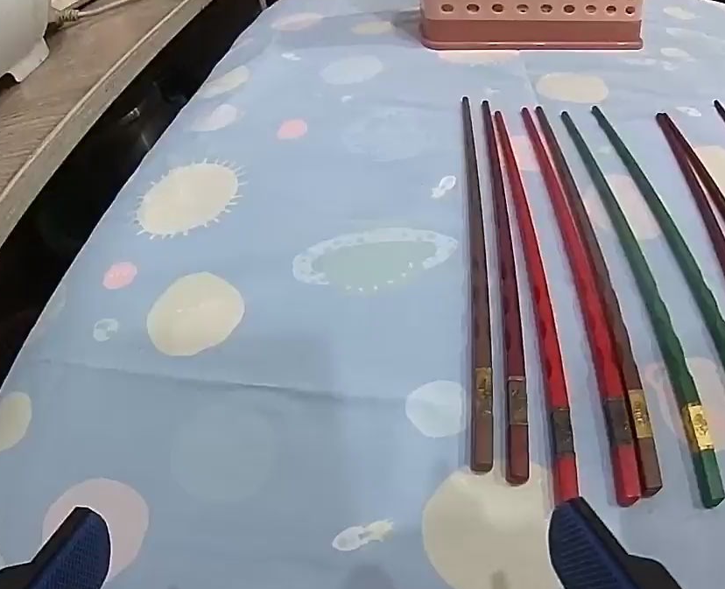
Need the closer of the spot at (662, 190) and the spot at (107, 504) to the camera. Reply in plain English.

Pretty sure it's the spot at (107, 504).

Give me the direct distance from the spot at (723, 86) to the spot at (318, 416). Answer in centimeters. Reply in plain English.

About 39.0 centimeters apart.

Depth comparison between the spot at (538, 236) and the spot at (318, 416): which is farther? Reply in plain English.

The spot at (538, 236) is the farther one.

What's the depth of the spot at (162, 247) in this frame? Answer in centimeters. Reply in plain English.

I'd say 27.6 centimeters.

Determine whether the spot at (466, 575) is located at a distance greater than 40 centimeters from the camera. (yes/no)

No

